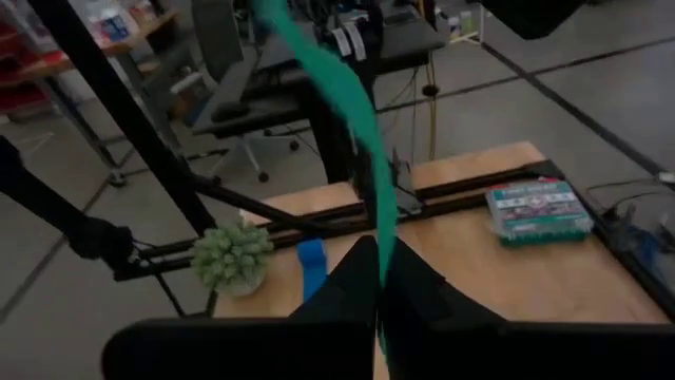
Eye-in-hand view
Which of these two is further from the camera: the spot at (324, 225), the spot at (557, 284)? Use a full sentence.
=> Looking at the spot at (324, 225) and the spot at (557, 284), the one further back is the spot at (324, 225).
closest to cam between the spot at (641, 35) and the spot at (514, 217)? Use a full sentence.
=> From the camera's viewpoint, the closer of the spot at (641, 35) and the spot at (514, 217) is the spot at (514, 217).
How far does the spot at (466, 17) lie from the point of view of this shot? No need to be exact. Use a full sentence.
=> Relative to the camera, the spot at (466, 17) sits at a depth of 3.4 meters.
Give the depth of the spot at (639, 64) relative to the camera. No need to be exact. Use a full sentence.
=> Along the camera's viewing axis, the spot at (639, 64) is 2.4 meters out.
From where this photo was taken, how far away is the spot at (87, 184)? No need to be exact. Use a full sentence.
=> Looking through the camera, the spot at (87, 184) is about 2.8 meters away.
